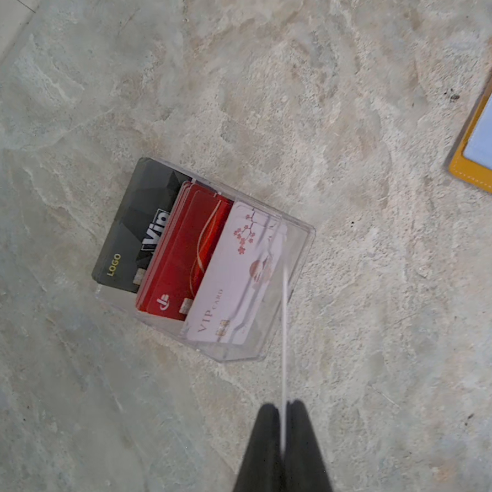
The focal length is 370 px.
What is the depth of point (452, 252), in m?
0.263
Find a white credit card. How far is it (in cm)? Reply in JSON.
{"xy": [250, 247], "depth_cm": 26.5}
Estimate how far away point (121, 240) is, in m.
0.254
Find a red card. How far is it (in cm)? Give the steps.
Position in the image: (187, 242)
Opposite edges: (159, 243), (207, 262)
Size in pixels = sqrt((207 - 159)^2 + (262 - 243)^2) = 52 px
True size: about 3.6 cm
Distance = focal length * true size / size in pixels = 370 * 3.6 / 52 = 25.6 cm
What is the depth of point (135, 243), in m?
0.259
